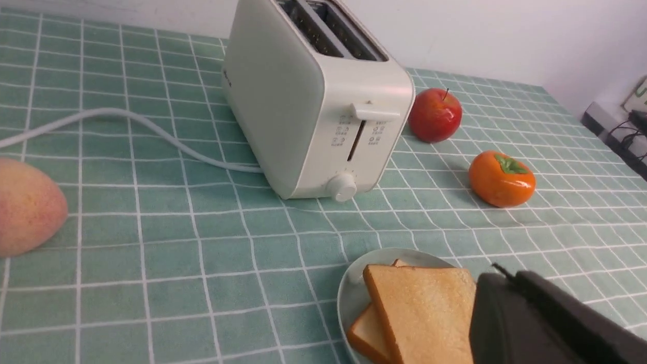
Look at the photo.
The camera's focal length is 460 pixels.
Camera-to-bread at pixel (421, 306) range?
It's about 0.419 m away.
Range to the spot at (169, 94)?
I'd estimate 0.596 m.
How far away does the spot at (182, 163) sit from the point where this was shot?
Close to 0.503 m.
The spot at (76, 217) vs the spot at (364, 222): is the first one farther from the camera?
No.
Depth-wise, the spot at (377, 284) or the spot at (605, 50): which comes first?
Should be the spot at (377, 284).
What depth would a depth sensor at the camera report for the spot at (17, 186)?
It's roughly 0.333 m from the lens.
